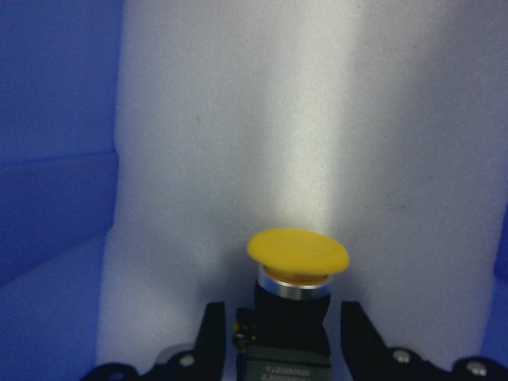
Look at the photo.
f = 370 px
- the yellow button separation from fingertips (cm): 3.7
